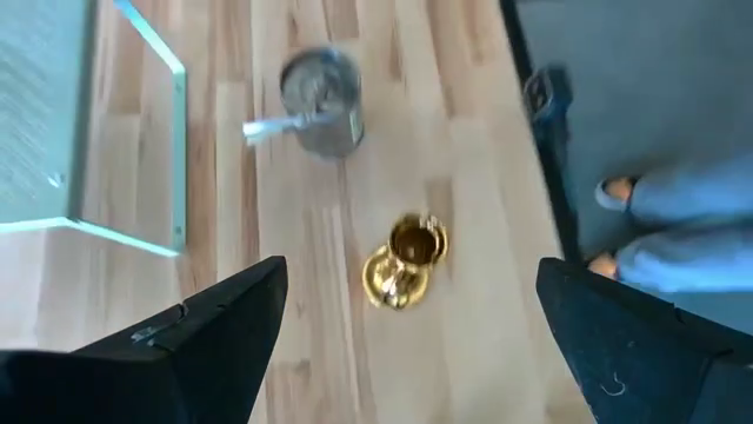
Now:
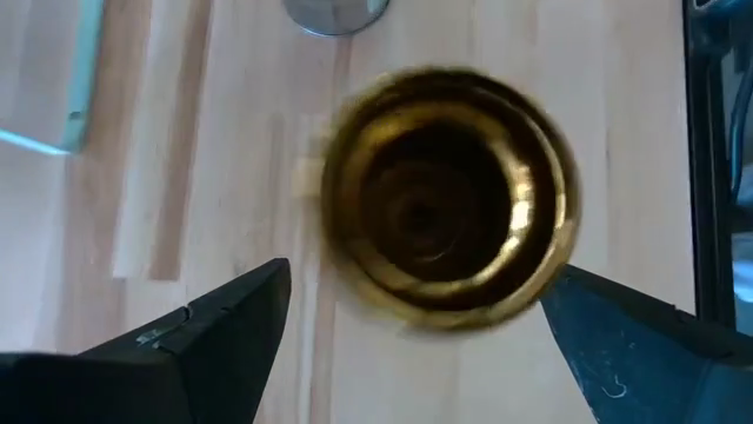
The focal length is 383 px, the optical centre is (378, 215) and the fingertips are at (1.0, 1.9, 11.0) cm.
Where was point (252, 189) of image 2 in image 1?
[299, 257]
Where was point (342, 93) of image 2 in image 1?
[345, 191]
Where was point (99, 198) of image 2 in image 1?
[201, 285]
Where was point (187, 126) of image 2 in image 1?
[252, 228]
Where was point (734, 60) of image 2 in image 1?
[558, 143]
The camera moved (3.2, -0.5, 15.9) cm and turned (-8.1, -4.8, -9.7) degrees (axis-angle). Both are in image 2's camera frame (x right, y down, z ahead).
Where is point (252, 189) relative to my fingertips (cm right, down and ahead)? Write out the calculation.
Match in image 1: (299, 257)
Lens distortion: small
Without the rotation = (299, 257) rotated by (8.1, 4.8, 9.7) degrees = (331, 192)
Parallax in x = 331 - 252 = 79 px
Pixels from centre = 331 - 378 = -47 px
Depth = (focal length * move right - pixels from centre * move ahead) / parallax = (383 * 3.2 - (-47) * 15.9) / 79 = (1225.6 - (-747.3)) / 79 = 1972.9 / 79 = 25.0 cm
Right of the camera = (x - centre x) * depth / focal length = (252 - 378) * 25.0 / 383 = -8.2 cm
Down from the camera = (y - centre y) * depth / focal length = (189 - 215) * 25.0 / 383 = -1.7 cm
Offset = (right, down, depth) - fingertips = (-8.2, -1.7, 25.0) - (1.0, 1.9, 11.0) = (-9.2, -3.6, 14.0) cm
Between the fingers? no
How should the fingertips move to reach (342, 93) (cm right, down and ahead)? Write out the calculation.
Match in image 1: (345, 191)
Lens distortion: small
Without the rotation = (345, 191) rotated by (8.1, 4.8, 9.7) degrees = (386, 134)
Parallax in x = 386 - 342 = 44 px
Pixels from centre = 386 - 378 = 8 px
Depth = (focal length * move right - pixels from centre * move ahead) / parallax = (383 * 3.2 - 8 * 15.9) / 44 = (1225.6 - 127.2) / 44 = 1098.4 / 44 = 25.0 cm
Right of the camera = (x - centre x) * depth / focal length = (342 - 378) * 25.0 / 383 = -2.3 cm
Down from the camera = (y - centre y) * depth / focal length = (93 - 215) * 25.0 / 383 = -8.0 cm
Offset = (right, down, depth) - fingertips = (-2.3, -8.0, 25.0) - (1.0, 1.9, 11.0) = (-3.3, -9.9, 14.0) cm
Between the fingers? no
